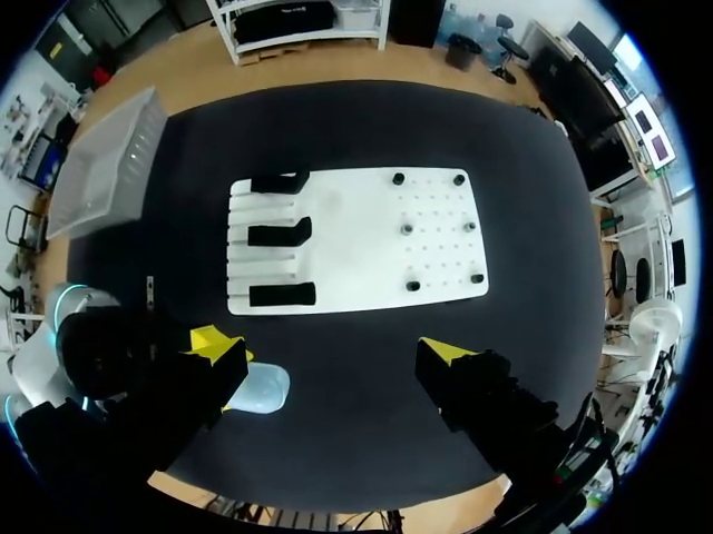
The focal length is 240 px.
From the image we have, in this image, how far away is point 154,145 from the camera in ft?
0.887

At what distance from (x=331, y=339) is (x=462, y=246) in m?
0.179

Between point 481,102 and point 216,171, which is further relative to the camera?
point 481,102

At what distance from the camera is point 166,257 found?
249 millimetres

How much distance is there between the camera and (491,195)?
260 mm

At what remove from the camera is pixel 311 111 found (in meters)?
0.281

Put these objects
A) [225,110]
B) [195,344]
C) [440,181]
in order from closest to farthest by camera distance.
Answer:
[195,344], [440,181], [225,110]

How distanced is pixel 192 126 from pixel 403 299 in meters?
0.409

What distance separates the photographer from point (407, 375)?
0.229m

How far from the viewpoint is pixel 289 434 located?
0.713 ft

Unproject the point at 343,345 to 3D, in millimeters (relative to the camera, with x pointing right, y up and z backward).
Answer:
(2, -89, -235)

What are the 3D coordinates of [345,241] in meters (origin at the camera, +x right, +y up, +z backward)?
(0.004, 0.019, -0.246)

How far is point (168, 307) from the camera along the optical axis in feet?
0.786

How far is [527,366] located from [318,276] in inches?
12.17

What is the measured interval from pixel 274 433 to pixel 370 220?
0.275 m

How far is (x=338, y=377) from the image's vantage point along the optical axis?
0.752 ft

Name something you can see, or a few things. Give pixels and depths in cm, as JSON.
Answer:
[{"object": "stands", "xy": [280, 234], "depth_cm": 22.6}]
